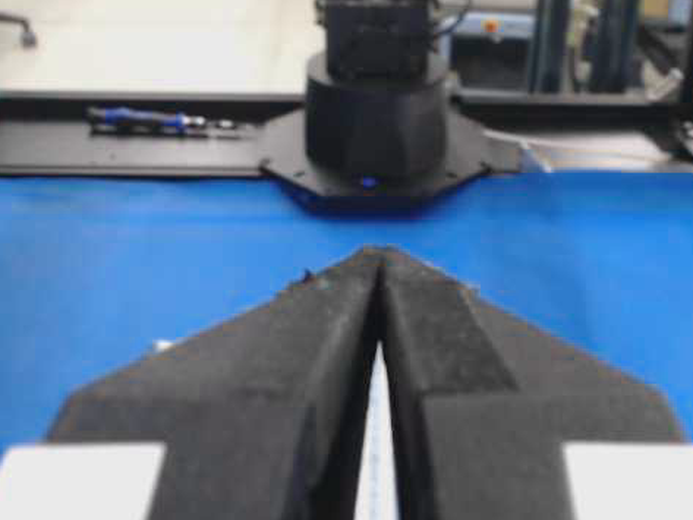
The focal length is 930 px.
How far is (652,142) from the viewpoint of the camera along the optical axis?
35.34 inches

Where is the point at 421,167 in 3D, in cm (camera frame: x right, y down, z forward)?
(6.4, -7.9, 79.3)

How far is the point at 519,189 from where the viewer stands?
788 mm

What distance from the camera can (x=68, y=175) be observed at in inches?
32.53

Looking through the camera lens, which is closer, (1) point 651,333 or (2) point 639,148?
(1) point 651,333

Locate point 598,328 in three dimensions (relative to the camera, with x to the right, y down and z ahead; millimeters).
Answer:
(39, 11, 142)

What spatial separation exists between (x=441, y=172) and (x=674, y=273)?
0.212 m

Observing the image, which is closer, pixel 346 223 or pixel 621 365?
pixel 621 365

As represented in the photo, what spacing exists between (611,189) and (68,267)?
17.47 inches

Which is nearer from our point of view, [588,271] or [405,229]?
[588,271]

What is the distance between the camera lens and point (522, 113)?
0.935m

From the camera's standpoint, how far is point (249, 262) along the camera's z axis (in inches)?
27.80

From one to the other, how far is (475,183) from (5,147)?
440 mm

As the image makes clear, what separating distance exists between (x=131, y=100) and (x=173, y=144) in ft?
0.307

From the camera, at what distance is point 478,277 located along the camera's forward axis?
0.683 meters

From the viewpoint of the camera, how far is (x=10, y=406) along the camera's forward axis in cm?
9.6

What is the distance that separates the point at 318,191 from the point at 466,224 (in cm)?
12.4

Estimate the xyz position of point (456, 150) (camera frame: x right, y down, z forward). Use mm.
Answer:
(99, -99, 833)

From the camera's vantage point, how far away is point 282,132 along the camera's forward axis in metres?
0.860

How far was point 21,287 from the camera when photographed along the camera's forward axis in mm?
678
